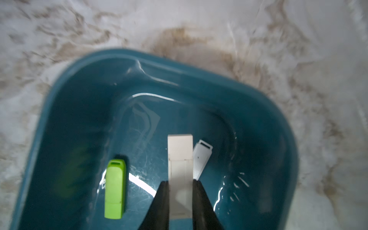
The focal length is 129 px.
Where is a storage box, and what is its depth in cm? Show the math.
Pixel: (259, 111)
Edges: (34, 139), (294, 139)
Size in pixels = 294 - 34 = 260 px
Real size: about 16.1 cm
Distance = focal length * real size / size in pixels = 129 * 16.1 / 260 = 8.0 cm
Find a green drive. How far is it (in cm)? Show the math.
Pixel: (115, 187)
Edges: (105, 188), (125, 189)
Size in pixels = sqrt((125 - 105)^2 + (189 - 188)^2) = 20 px
Real size: about 2.1 cm
Distance = focal length * real size / size in pixels = 129 * 2.1 / 20 = 13.5 cm
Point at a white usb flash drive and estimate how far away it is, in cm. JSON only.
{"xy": [180, 155], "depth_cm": 8.8}
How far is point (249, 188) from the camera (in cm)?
11.2
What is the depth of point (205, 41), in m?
0.144
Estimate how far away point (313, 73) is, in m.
0.142
